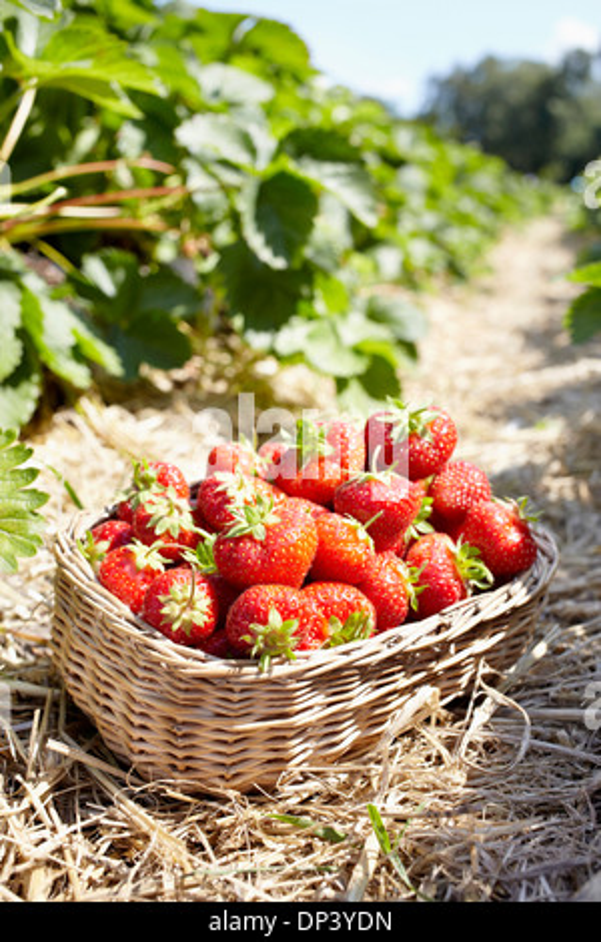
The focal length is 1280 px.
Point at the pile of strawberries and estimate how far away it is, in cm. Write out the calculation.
Position in the image: (309, 538)
Endpoints: (93, 566), (521, 506)
Span in pixels = sqrt((521 - 93)^2 + (566 - 506)^2) = 432 px
Real span ≈ 20.4 cm
Depth = focal length * real span / span in pixels = 1280 * 20.4 / 432 = 60.4 cm
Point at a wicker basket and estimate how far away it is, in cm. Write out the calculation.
Position in the image: (273, 706)
Endpoints: (73, 694), (513, 662)
Span in pixels = sqrt((513 - 73)^2 + (694 - 662)^2) = 441 px
Real span ≈ 19.5 cm
Depth = focal length * real span / span in pixels = 1280 * 19.5 / 441 = 56.6 cm
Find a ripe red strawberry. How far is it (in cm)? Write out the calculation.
Position in the image: (267, 546)
Endpoints: (215, 560), (315, 532)
Span in pixels = sqrt((315 - 215)^2 + (560 - 532)^2) = 104 px
Real span ≈ 4.6 cm
Depth = focal length * real span / span in pixels = 1280 * 4.6 / 104 = 56.6 cm
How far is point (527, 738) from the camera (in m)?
0.61
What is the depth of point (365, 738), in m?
0.60
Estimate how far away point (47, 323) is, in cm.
81.7
